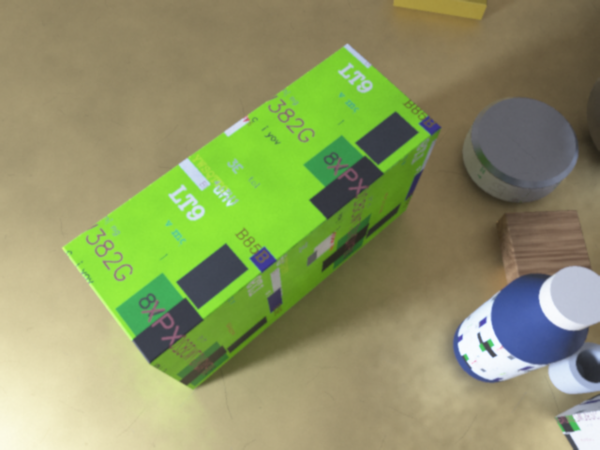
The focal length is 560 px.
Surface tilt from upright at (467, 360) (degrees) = 0
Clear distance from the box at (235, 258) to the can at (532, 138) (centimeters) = 6
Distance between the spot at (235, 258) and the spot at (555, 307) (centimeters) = 17
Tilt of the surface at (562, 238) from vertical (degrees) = 90
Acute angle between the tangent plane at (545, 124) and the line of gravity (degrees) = 90
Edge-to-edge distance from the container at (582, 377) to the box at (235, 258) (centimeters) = 15
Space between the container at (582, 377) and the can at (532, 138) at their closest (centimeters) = 12
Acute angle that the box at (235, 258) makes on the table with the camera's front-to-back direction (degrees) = 49
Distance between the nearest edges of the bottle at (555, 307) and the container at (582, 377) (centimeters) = 2
